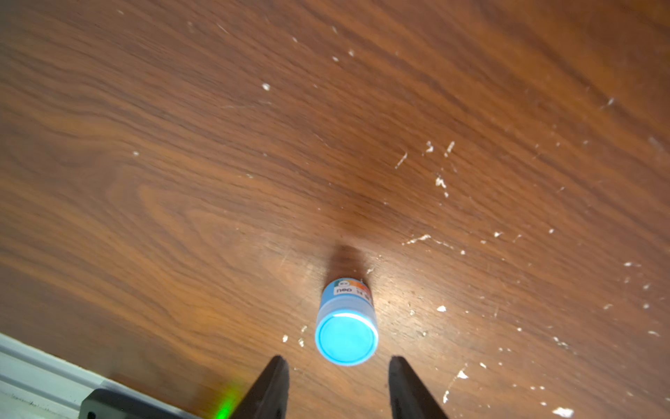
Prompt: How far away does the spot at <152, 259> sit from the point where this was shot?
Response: approx. 149 mm

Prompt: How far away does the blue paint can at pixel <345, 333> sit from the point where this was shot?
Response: approx. 122 mm

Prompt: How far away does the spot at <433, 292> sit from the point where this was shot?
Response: approx. 149 mm

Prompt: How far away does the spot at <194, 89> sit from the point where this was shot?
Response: approx. 121 mm

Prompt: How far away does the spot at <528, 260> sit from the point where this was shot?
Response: approx. 141 mm

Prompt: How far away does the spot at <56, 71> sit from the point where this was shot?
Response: approx. 120 mm

